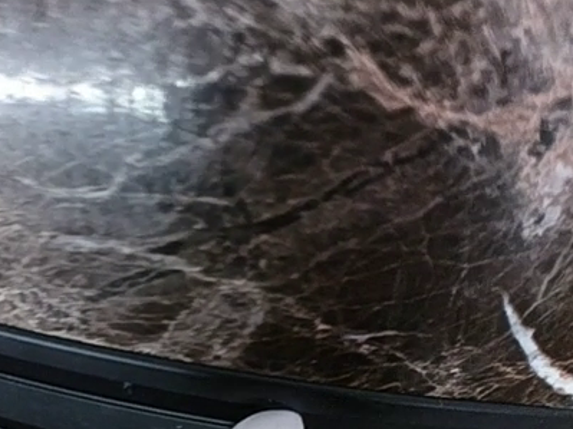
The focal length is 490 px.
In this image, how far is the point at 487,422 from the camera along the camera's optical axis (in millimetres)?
110

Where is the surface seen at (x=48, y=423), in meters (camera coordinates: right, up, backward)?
(-0.066, -0.057, -0.116)

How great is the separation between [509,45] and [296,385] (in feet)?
0.261

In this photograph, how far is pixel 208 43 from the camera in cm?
6.8

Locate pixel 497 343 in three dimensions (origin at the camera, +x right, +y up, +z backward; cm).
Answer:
(4.5, -2.6, -9.6)

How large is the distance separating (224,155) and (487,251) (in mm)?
49

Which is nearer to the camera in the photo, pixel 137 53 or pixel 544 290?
pixel 137 53

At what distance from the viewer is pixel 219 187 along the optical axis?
0.080m

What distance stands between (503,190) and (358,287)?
32 millimetres

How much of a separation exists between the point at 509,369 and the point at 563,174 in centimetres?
4.8

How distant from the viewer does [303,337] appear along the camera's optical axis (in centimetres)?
9.6

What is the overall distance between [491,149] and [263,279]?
0.150 feet

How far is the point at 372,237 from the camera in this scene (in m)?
0.084

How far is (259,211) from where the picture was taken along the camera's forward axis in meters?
0.082

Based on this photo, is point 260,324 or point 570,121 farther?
point 260,324

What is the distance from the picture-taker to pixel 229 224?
0.083m

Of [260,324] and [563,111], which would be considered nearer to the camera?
[563,111]

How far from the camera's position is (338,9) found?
65 mm

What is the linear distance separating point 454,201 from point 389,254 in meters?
0.015

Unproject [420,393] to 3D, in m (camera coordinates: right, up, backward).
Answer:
(0.031, -0.040, -0.104)

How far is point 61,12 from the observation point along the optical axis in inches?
2.55
